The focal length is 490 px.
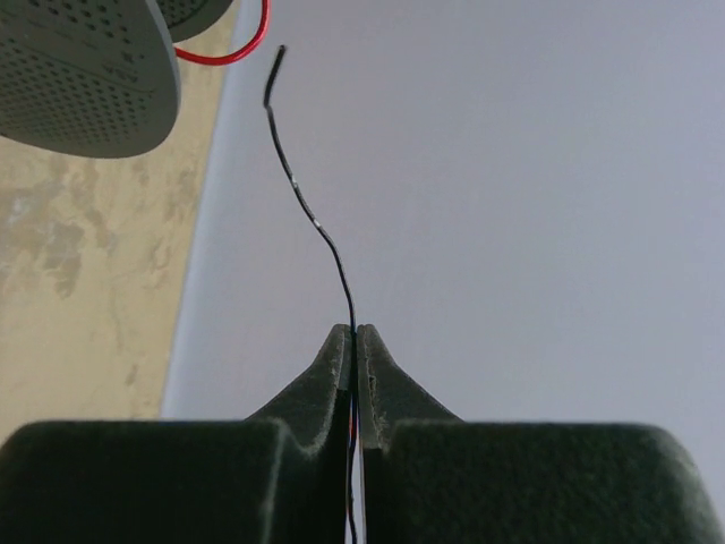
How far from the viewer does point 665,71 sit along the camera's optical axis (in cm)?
50.4

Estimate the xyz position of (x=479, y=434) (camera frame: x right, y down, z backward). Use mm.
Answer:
(8, 11, -33)

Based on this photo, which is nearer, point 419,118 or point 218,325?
point 419,118

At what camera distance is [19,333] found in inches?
13.79

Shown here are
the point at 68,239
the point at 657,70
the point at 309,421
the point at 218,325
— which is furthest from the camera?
the point at 218,325

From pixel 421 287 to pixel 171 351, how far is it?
0.31 meters

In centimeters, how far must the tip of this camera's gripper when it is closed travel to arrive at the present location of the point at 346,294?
42.3

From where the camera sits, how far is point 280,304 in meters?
0.59

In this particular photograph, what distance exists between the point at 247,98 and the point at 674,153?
47.1cm

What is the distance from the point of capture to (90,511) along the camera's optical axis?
30mm

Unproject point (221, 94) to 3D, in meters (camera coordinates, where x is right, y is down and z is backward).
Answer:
(-0.163, -0.204, -0.566)

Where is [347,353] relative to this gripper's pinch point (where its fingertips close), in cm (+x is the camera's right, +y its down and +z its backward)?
(-0.1, 0.1, 3.7)

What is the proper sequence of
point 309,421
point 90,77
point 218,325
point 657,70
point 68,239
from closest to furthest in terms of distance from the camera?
point 309,421 < point 90,77 < point 68,239 < point 657,70 < point 218,325

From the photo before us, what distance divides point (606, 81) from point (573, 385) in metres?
0.33

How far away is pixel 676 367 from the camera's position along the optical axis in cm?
52.0

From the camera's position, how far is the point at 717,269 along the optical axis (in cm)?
50.7

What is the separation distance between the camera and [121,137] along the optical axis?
0.18 meters

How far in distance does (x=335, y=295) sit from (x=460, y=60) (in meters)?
0.30

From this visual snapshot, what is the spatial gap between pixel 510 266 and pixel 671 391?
215 millimetres

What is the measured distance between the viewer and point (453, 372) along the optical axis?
1.852 ft

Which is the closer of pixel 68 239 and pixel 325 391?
pixel 325 391

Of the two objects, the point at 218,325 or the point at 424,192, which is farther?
the point at 218,325

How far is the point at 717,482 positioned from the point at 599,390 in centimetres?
15.4

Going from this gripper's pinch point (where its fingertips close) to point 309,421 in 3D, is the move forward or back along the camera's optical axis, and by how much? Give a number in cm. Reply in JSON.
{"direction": "back", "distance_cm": 7.5}

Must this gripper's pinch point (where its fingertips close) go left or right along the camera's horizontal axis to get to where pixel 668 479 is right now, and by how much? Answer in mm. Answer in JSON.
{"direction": "right", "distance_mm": 23}

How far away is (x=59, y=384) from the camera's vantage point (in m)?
0.40

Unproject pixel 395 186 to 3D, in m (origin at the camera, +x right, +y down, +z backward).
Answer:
(0.037, -0.097, -0.561)
